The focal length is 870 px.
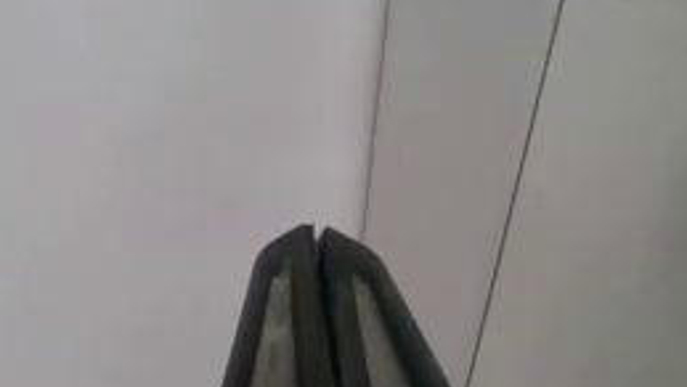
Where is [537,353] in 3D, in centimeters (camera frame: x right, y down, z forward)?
(11.9, 10.1, 55.1)

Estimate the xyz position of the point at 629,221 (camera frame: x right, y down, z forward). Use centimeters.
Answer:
(15.6, 1.7, 49.9)

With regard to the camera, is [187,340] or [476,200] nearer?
[476,200]

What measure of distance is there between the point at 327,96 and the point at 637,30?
31.6 cm

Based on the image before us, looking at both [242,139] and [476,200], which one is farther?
[242,139]

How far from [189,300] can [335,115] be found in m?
0.220

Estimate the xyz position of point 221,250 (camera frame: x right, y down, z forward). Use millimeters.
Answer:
(-110, 50, 762)

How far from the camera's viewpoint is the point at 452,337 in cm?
56.9

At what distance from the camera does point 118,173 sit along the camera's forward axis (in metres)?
0.699

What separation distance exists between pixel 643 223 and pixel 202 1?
34.2 cm

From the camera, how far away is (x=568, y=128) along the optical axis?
17.71 inches

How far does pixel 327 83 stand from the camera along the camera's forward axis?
700 mm

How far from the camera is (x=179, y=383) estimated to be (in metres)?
0.840

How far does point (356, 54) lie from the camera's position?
2.273ft

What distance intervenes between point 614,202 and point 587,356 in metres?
0.126

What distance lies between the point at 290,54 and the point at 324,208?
144 mm

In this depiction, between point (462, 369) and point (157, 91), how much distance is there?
1.030 ft

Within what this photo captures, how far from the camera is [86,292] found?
755mm

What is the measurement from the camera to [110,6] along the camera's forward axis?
24.77 inches

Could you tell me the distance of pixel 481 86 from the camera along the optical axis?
0.495 m
